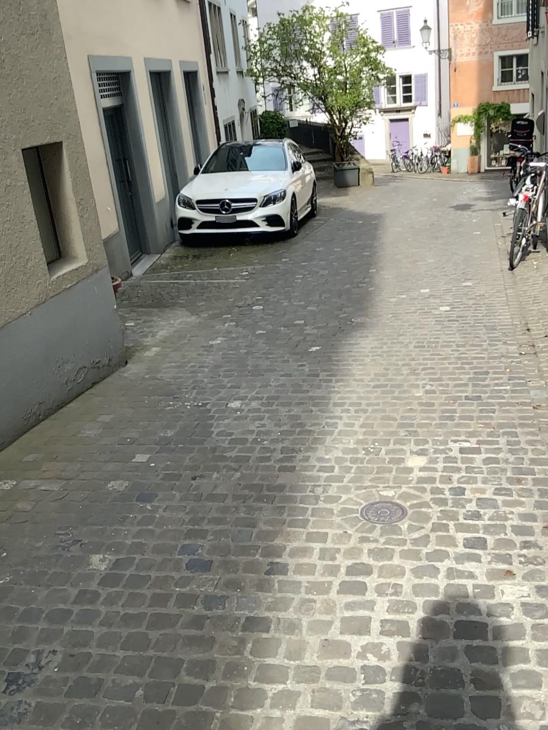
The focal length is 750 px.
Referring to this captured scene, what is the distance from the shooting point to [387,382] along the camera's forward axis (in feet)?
14.3

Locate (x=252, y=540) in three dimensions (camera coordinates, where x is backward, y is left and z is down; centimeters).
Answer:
(-284, 8, 66)

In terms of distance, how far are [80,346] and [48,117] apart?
1409 mm

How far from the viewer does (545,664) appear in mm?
2091

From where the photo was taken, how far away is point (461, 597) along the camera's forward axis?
7.88ft

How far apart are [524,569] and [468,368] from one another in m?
2.06

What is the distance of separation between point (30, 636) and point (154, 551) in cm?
55

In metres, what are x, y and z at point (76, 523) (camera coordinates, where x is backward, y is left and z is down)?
(-3.06, 0.79, 0.64)

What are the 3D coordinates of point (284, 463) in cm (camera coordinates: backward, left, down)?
(-346, -5, 45)

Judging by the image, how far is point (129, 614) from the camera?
246 centimetres

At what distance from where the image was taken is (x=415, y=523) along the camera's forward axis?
286 centimetres

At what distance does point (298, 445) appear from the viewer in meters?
3.64

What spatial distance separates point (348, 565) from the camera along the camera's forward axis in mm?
2630

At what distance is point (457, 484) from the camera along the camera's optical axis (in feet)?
10.2

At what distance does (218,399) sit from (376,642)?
2273 mm

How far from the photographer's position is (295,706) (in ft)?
6.67

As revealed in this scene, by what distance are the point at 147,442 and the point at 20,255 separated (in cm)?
127
